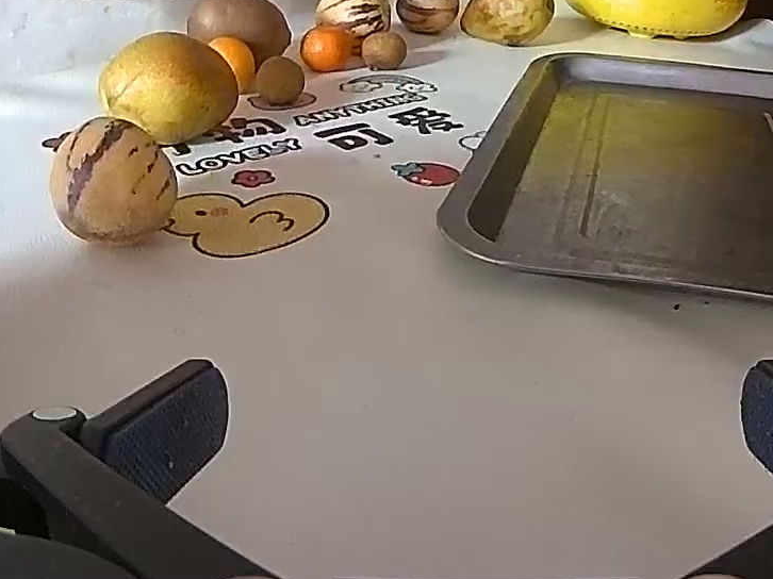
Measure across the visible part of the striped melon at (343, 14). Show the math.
Physical size ≈ 5.0 cm
Edges: (316, 21), (387, 4)
Size in pixels = √((387 - 316)² + (21 - 4)²) = 73 px
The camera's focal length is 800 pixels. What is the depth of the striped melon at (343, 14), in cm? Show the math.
Depth = focal length · physical size / size in pixels = 800 · 5.0 / 73 = 54.8 cm
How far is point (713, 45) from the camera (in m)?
0.652
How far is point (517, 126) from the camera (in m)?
0.396
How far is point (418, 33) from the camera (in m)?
0.613
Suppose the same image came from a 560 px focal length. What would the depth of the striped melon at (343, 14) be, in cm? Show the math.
Depth = focal length · physical size / size in pixels = 560 · 5.0 / 73 = 38.4 cm
